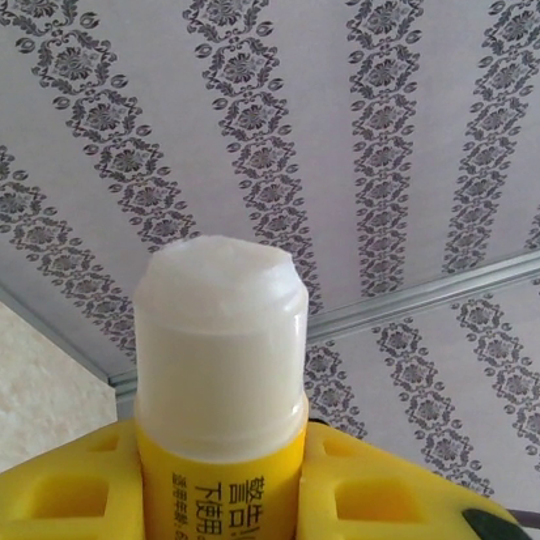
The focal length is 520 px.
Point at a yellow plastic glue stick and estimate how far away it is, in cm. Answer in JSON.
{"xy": [220, 302], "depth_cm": 6.0}
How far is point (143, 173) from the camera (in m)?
0.547
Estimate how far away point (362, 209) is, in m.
0.674
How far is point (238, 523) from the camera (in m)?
0.061
